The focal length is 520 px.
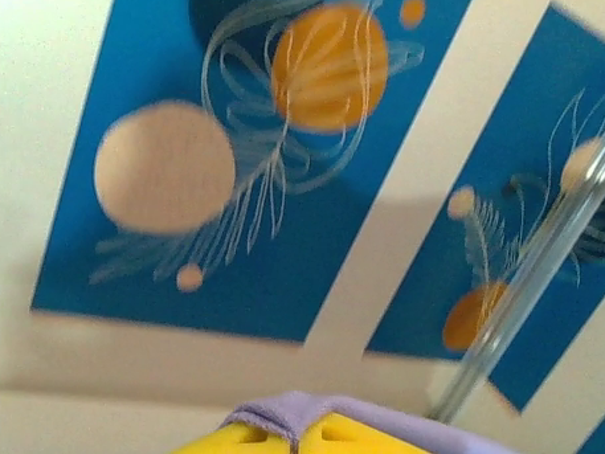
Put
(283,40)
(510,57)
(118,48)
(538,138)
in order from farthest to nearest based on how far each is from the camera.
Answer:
(538,138), (510,57), (283,40), (118,48)

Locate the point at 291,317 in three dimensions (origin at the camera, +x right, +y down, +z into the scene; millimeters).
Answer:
(-17, 142, 817)

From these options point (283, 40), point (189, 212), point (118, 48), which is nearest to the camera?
point (118, 48)

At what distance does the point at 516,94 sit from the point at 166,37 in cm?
51.7

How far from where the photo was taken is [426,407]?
106.9 centimetres

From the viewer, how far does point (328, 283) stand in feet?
2.671

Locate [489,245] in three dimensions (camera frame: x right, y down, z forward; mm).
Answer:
(324, 33, 912)

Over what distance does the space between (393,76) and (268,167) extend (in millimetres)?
205

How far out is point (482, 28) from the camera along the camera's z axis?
71.3 centimetres

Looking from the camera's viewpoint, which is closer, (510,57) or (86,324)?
(86,324)

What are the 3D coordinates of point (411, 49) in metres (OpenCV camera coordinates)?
(0.141, -0.231, 0.687)

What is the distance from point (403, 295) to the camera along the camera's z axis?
890 mm

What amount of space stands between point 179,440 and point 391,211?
456mm

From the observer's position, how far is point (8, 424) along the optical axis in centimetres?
63.1

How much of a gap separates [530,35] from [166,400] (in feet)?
2.498

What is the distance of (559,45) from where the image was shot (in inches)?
30.51

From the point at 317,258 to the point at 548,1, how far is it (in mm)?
485

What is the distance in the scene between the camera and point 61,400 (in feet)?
2.299

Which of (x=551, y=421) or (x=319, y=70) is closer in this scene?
(x=319, y=70)

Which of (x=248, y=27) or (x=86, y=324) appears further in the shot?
(x=86, y=324)

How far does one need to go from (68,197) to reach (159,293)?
0.594 feet

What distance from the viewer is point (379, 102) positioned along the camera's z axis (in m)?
0.704

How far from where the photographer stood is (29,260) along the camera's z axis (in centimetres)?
61.9
